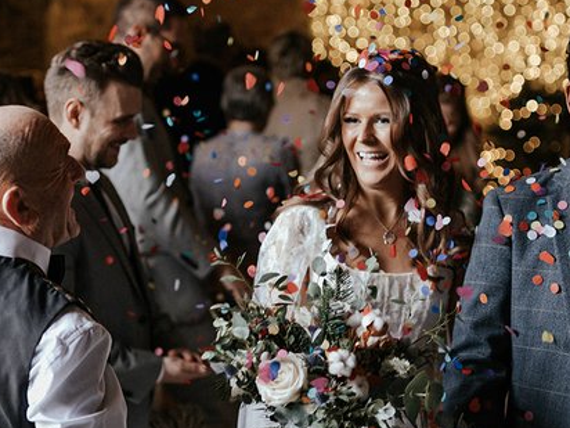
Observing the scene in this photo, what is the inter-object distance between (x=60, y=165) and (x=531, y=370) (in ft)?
3.05

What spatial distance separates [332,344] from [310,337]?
6cm

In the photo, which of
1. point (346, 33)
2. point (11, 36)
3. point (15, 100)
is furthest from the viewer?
point (346, 33)

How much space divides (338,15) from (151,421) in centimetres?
622

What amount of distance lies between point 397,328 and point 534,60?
22.7 ft

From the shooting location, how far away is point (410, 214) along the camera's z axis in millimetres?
2959

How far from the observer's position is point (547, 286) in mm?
2330

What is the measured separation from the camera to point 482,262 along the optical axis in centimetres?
242

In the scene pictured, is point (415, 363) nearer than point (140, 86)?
Yes

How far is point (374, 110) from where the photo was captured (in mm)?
3017

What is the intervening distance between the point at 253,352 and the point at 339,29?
740 cm

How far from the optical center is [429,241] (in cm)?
301

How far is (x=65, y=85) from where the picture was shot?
3439mm

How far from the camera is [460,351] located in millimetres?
2416

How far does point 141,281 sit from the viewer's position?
3.47m

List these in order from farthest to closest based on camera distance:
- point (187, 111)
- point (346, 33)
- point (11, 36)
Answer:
1. point (346, 33)
2. point (11, 36)
3. point (187, 111)

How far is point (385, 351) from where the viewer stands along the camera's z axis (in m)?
2.71

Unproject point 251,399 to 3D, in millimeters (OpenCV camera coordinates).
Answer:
(-74, 405, 2788)

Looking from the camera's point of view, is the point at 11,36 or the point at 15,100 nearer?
the point at 15,100

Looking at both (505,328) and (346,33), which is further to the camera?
(346,33)

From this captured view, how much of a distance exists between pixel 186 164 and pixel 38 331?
15.0 ft

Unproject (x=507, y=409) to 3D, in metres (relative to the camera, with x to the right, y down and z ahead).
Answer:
(0.43, 0.37, 2.42)

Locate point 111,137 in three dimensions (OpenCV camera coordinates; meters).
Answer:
(-0.46, -0.20, 3.42)
